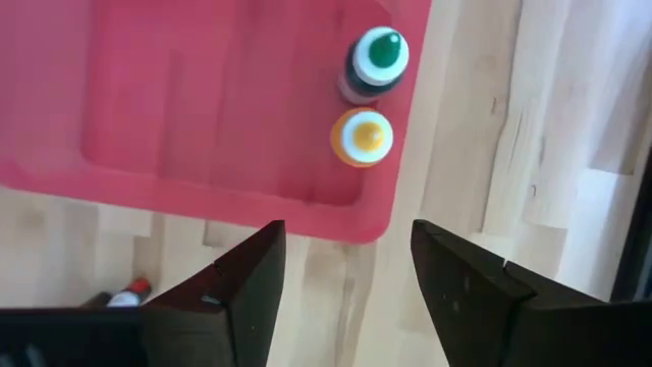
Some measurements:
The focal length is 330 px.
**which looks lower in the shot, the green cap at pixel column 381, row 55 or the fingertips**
In the shot, the fingertips appear lower than the green cap at pixel column 381, row 55.

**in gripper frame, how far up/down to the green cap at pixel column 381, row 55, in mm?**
The up/down offset of the green cap at pixel column 381, row 55 from the tool axis, in gripper coordinates, is 57 millimetres up.

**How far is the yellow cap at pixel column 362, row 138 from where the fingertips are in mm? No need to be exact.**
The yellow cap at pixel column 362, row 138 lies roughly 74 millimetres from the fingertips.

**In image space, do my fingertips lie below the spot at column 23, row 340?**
No.

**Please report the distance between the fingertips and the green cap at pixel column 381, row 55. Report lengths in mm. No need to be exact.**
The Euclidean distance from the gripper fingertips to the green cap at pixel column 381, row 55 is 99 millimetres.

